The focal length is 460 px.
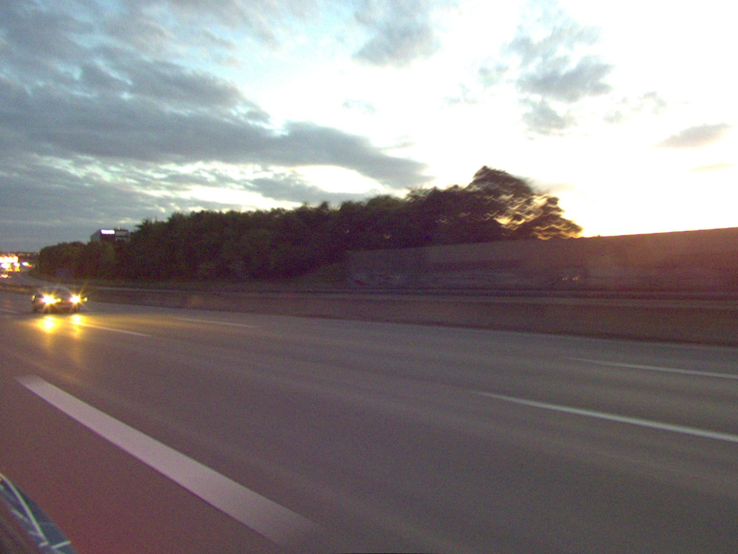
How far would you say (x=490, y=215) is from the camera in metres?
53.7

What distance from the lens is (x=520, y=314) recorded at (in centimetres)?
1406

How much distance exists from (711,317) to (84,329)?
2020cm

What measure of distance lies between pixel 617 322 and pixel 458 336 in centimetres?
429

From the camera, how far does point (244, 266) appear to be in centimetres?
7561

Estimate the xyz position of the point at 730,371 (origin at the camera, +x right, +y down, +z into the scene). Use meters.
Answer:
(6.04, 1.53, 7.44)

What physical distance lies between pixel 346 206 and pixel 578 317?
55.9 m

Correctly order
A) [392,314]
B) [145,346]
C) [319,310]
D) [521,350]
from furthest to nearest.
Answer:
[319,310] > [392,314] > [145,346] > [521,350]

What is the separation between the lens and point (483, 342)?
1190 cm

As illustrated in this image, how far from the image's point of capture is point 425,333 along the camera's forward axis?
14.3m

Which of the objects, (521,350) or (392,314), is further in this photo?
(392,314)

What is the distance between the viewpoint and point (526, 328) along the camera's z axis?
1373 centimetres

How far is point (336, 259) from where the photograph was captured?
65966 millimetres

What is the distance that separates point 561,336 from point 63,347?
1320 centimetres

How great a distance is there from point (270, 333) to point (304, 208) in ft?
197

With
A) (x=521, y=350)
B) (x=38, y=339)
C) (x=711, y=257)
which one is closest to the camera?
(x=521, y=350)

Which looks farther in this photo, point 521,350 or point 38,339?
point 38,339

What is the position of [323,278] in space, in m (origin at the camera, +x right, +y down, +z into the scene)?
(-6.00, 0.20, 60.93)

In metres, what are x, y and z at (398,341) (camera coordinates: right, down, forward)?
(0.80, 1.67, 12.33)

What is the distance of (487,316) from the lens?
1480cm

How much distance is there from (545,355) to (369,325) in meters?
9.00

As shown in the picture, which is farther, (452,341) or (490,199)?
(490,199)

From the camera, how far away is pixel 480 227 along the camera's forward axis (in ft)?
166
